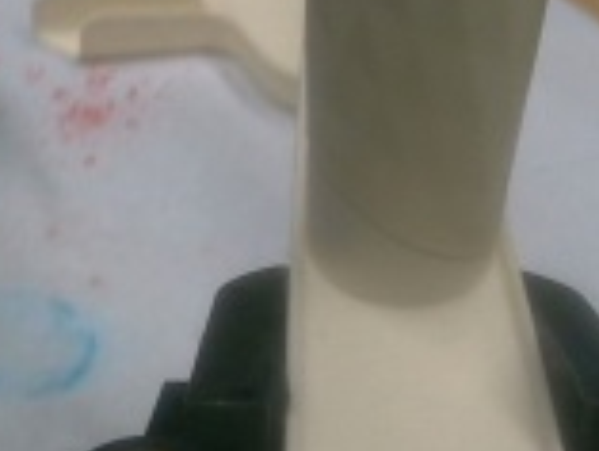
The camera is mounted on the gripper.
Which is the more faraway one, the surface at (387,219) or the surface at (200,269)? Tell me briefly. The surface at (200,269) is more distant.
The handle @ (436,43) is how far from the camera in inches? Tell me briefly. About 3.2 inches from the camera.
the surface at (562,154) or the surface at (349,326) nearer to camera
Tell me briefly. The surface at (349,326).
